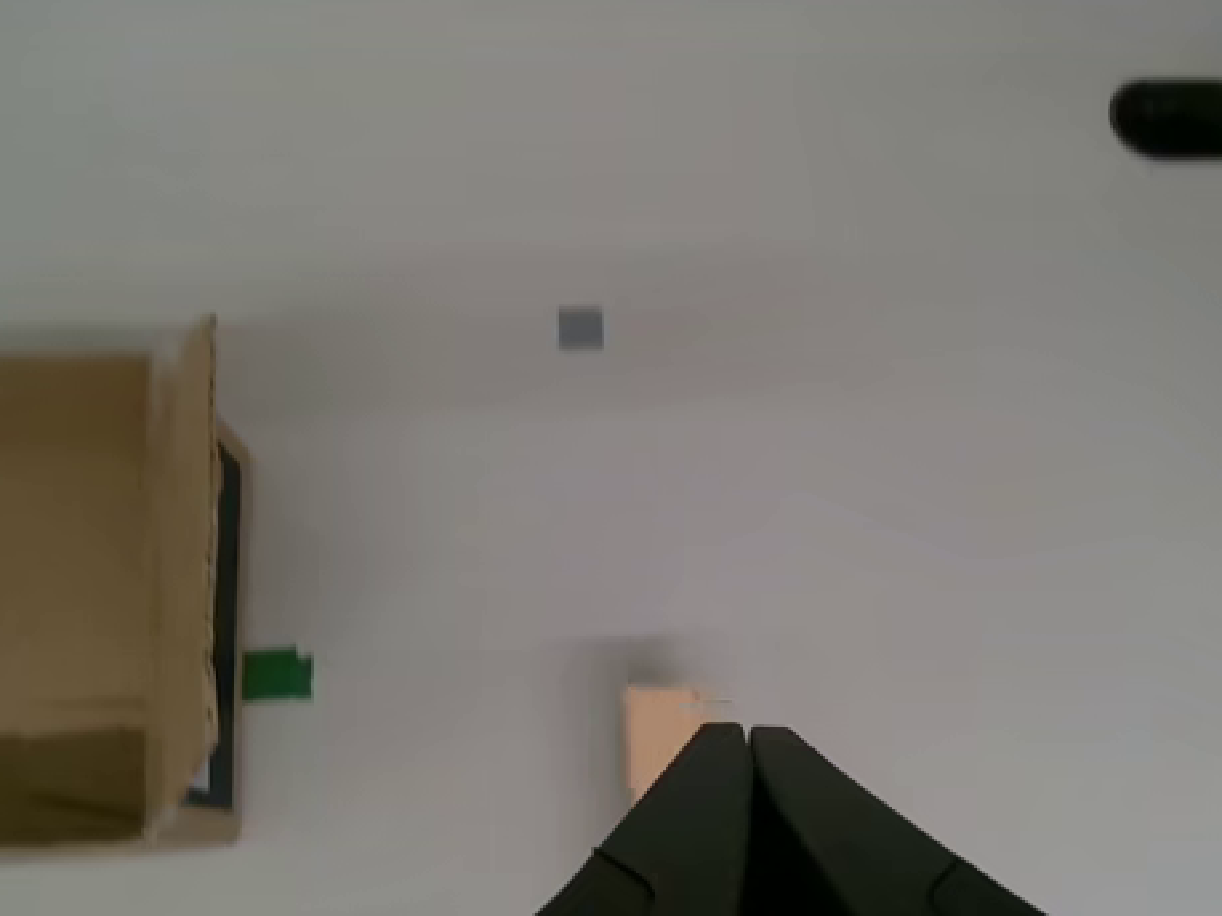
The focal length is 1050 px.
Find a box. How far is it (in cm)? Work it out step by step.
Pixel: (1, 520)
Endpoints: (14, 358), (14, 845)
Apparent size = 845 − 358 = 487 px
Real size ≈ 22.0 cm
Depth = focal length × real size ÷ apparent size = 1050 × 22.0 ÷ 487 = 47.4 cm
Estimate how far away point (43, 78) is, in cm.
58.1
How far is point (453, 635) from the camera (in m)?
0.520
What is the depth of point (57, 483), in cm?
51.3
